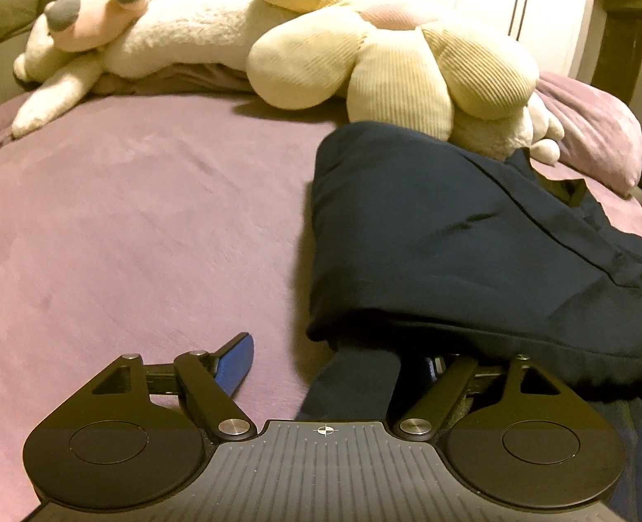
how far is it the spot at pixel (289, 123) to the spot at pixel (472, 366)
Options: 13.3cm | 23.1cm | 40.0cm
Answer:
40.0cm
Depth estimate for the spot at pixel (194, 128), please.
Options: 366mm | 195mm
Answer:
366mm
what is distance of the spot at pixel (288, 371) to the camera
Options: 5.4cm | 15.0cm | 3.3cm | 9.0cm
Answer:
15.0cm
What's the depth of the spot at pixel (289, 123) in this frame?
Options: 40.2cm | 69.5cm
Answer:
40.2cm
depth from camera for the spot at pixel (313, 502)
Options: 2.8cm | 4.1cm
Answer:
4.1cm
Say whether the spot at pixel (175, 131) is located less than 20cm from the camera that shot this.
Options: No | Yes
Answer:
No
